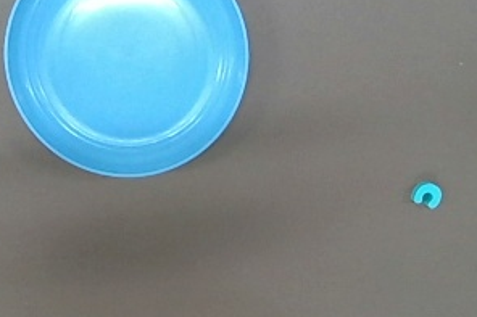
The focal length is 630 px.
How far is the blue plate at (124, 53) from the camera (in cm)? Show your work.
Real size ≈ 19.8 cm
Edge pixels: (4, 54), (248, 54)
Size in the image = 248 - 4 = 244 px
Depth = focal length * real size / size in the image = 630 * 19.8 / 244 = 51.1 cm
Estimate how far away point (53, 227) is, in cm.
56.1
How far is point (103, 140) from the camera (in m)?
0.54
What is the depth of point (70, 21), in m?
0.52
